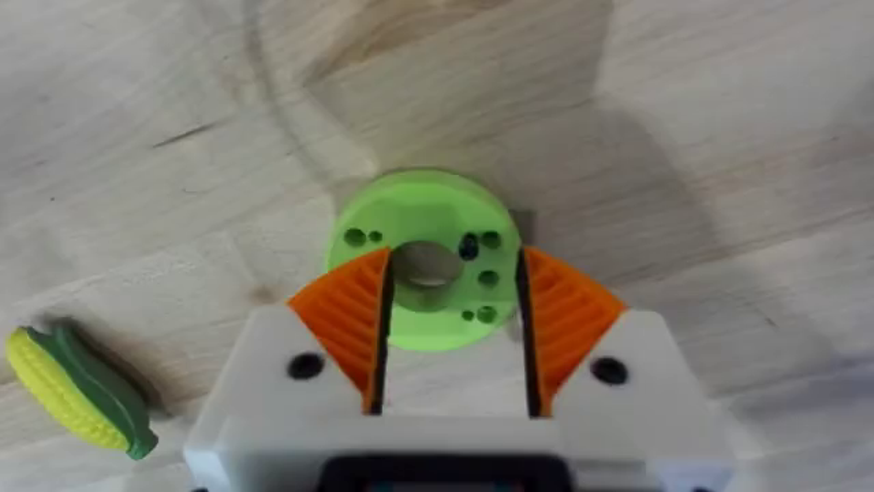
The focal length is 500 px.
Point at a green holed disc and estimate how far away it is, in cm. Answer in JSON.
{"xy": [425, 205], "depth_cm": 20.4}
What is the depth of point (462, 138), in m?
0.210
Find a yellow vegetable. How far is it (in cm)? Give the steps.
Location: (75, 390)
Opposite edges: (16, 328), (155, 445)
Span in the image = √((155 − 16)² + (445 − 328)²) = 182 px
Actual span ≈ 9.5 cm
Depth = focal length × actual span ÷ span in the image = 500 × 9.5 ÷ 182 = 26.1 cm
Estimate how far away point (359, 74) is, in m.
0.200
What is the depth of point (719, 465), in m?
0.096
